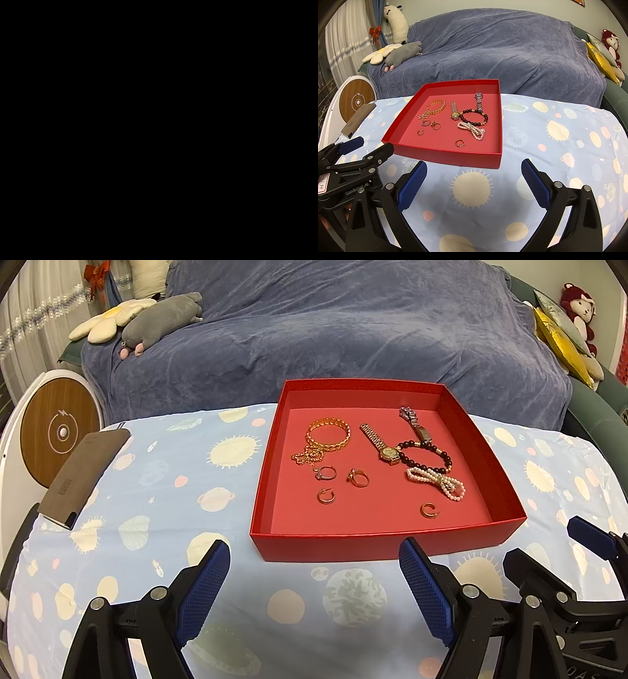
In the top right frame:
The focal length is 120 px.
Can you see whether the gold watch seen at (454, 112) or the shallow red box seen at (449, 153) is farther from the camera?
The gold watch
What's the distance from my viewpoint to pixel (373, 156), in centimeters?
Approximately 9.6 centimeters
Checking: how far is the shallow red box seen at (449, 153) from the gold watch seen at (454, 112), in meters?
Approximately 0.153 meters
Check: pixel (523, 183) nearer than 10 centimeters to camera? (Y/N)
N
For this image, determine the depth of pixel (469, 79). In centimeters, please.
Approximately 74.0 centimeters
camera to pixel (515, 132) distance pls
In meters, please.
Approximately 0.242 meters
